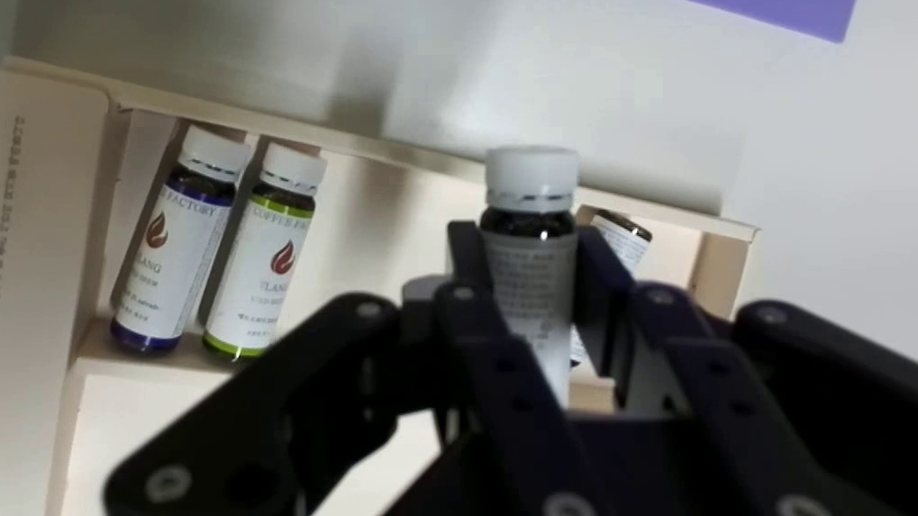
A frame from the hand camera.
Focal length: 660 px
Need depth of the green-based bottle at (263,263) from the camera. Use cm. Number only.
22.6
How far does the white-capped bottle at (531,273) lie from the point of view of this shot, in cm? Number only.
15.3
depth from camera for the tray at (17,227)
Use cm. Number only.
20.3
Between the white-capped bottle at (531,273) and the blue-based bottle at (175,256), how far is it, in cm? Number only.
12.5
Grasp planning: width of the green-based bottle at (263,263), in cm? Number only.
2.2
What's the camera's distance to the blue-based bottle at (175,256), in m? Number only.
0.220
